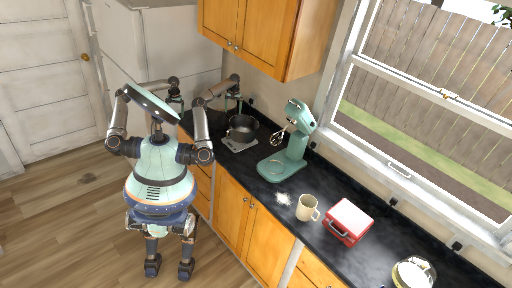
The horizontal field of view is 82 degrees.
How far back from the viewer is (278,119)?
7.072ft

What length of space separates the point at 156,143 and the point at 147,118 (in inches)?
30.55

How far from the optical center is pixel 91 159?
2.984m

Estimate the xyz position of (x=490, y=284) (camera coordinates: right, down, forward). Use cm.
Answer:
(113.4, 67.9, 142.1)

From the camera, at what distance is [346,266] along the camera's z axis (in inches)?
56.92

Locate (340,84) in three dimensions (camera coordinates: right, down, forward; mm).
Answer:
(493, -347, 1713)

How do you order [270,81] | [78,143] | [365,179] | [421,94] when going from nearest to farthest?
1. [421,94]
2. [365,179]
3. [270,81]
4. [78,143]

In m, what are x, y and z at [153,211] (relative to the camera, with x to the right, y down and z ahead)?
(-0.531, 0.349, 1.521)

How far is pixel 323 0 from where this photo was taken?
1409 mm

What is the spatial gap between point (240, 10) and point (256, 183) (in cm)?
98.7

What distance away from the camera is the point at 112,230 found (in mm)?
2415

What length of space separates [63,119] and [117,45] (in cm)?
128.0

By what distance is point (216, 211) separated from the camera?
2296 millimetres

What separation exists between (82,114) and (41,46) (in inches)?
28.92

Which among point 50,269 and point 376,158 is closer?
point 376,158

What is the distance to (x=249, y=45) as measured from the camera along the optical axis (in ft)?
5.380

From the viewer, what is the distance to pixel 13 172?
2.678m

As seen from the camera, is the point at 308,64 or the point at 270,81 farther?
the point at 270,81

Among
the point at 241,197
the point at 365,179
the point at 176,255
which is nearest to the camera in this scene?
the point at 365,179

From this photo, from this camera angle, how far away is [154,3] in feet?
5.951

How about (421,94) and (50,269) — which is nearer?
(421,94)

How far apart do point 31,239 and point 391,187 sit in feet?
8.577

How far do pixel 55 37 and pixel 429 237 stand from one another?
9.981 ft
